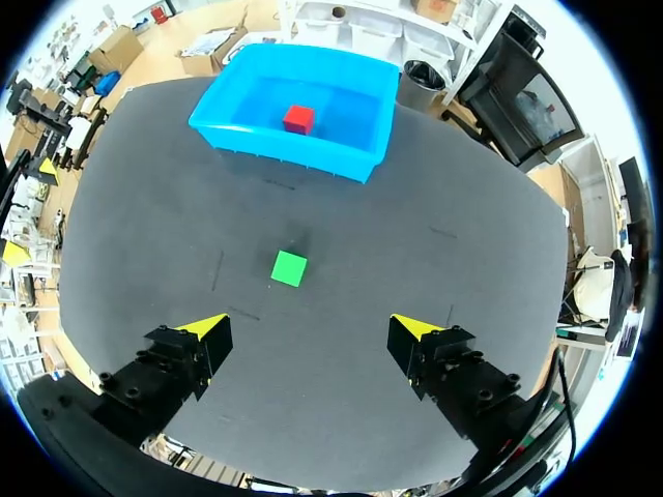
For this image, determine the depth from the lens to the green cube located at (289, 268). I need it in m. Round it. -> 0.22 m.
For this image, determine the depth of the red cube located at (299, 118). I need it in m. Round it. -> 0.23 m.
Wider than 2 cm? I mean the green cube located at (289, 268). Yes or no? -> Yes.
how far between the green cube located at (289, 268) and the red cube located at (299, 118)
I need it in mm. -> 176 mm.
